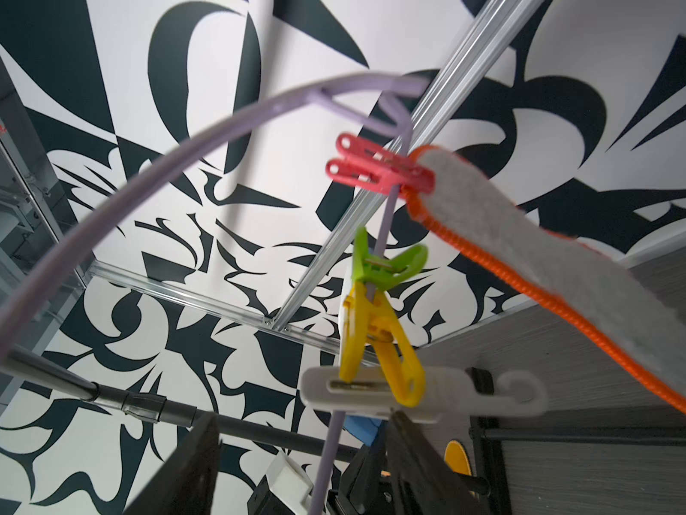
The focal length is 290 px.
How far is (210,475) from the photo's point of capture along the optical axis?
0.08 metres

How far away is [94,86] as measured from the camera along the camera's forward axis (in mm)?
349

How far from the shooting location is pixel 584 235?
1.628 ft

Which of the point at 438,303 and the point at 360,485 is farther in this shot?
the point at 438,303

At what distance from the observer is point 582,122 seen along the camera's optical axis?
367 millimetres

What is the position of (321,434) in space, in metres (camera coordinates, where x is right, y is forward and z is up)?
(-0.065, 0.815, -0.469)

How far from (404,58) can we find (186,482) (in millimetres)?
364

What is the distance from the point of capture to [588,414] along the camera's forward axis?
47.4 cm

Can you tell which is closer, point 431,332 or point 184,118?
point 184,118

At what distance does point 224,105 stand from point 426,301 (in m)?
0.56

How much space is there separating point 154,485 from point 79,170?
2.020ft

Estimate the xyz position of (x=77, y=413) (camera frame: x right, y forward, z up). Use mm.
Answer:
(-596, 574, -327)

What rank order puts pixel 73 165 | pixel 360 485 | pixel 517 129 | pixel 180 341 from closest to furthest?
pixel 360 485
pixel 517 129
pixel 73 165
pixel 180 341

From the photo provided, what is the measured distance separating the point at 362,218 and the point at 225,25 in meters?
0.29

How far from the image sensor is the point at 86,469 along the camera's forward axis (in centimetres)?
54.4

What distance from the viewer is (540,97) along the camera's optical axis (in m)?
0.35

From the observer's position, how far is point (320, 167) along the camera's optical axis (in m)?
0.43
